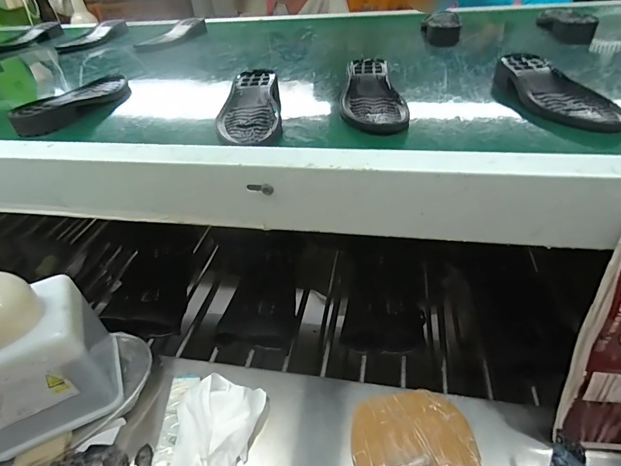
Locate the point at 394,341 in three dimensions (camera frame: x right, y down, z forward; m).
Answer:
(0.141, 0.183, 0.608)

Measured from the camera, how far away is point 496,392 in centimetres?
55.7

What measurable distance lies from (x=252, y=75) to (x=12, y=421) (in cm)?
55.6

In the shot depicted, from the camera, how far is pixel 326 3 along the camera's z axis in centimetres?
146.7

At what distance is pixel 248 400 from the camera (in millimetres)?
505

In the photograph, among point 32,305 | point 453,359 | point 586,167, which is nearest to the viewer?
point 586,167

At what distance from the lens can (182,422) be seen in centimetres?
47.9

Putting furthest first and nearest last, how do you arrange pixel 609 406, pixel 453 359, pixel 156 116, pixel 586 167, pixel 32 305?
pixel 453 359 → pixel 156 116 → pixel 32 305 → pixel 609 406 → pixel 586 167

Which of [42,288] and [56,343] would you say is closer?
[56,343]

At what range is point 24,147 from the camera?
1.478 feet

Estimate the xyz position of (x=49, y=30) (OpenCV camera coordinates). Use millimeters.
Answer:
(-734, -567, 1077)

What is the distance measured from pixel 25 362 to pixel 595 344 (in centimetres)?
62.1

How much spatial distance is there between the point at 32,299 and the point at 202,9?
205.2 centimetres

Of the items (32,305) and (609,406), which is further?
(32,305)

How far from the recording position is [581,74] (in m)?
0.55

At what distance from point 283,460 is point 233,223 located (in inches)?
33.95

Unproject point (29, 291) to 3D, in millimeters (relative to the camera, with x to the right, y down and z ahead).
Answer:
(-350, 73, 461)

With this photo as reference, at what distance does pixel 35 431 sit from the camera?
48.6 cm

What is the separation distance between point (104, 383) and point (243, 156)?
38.1cm

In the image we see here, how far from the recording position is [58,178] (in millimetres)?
442

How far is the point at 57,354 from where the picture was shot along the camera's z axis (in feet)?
1.43

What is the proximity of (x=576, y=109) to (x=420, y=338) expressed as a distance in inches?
15.19

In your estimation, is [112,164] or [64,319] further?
[64,319]
